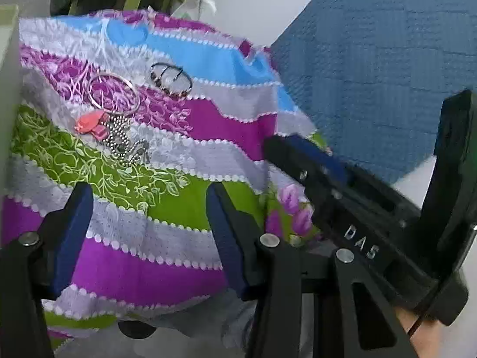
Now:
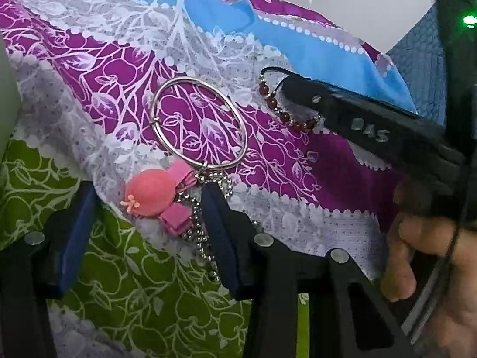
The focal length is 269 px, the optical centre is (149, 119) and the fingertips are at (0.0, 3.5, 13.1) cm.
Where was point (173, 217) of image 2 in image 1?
[97, 130]
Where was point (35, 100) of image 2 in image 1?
[30, 85]
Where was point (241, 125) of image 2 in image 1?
[137, 95]
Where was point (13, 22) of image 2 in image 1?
[17, 48]
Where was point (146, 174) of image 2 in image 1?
[85, 116]
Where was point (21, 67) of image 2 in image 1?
[24, 70]
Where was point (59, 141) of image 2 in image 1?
[41, 103]
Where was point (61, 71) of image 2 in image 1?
[41, 72]
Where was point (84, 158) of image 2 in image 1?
[53, 109]
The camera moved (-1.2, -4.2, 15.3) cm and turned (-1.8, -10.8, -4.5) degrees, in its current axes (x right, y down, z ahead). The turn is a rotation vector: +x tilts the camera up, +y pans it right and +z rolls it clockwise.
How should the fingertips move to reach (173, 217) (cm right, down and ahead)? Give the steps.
Match in image 1: (97, 130)
Lens distortion: small
With the camera's turn undone = (97, 130) rotated by (1.8, 10.8, 4.5) degrees = (148, 119)
Disparity in y = 119 - 217 = -98 px
Pixels from centre = 119 - 119 = 0 px
Depth = (focal length * move down - pixels from centre * move ahead) / disparity = (269 * (-4.2) - 0 * 15.3) / (-98) = (-1129.8 - 0) / (-98) = -1129.8 / (-98) = 11.5 cm
Right of the camera: about 1.1 cm
Down from the camera: about 4.4 cm
Offset = (right, down, depth) - fingertips = (1.1, 4.4, 11.5) - (0.0, 3.5, 13.1) = (1.1, 0.9, -1.6) cm
Would the fingertips close on that exact spot? yes
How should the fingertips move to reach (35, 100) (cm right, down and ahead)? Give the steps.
Match in image 1: (30, 85)
Lens distortion: too large to triangulate
Depth by eye: about 12.5 cm
Right of the camera: about -5.6 cm
Down from the camera: about -1.0 cm
Offset = (right, down, depth) - fingertips = (-5.6, -1.0, 12.5) - (0.0, 3.5, 13.1) = (-5.6, -4.5, -0.6) cm
Would the fingertips close on that exact spot? no
